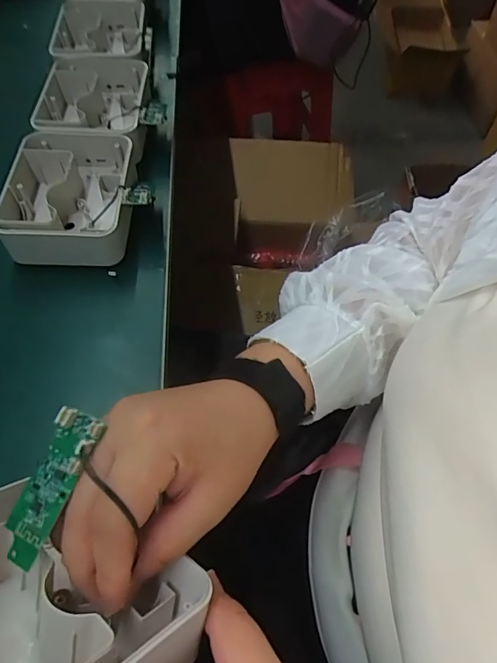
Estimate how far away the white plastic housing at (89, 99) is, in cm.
45.4
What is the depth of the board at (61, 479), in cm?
20.5
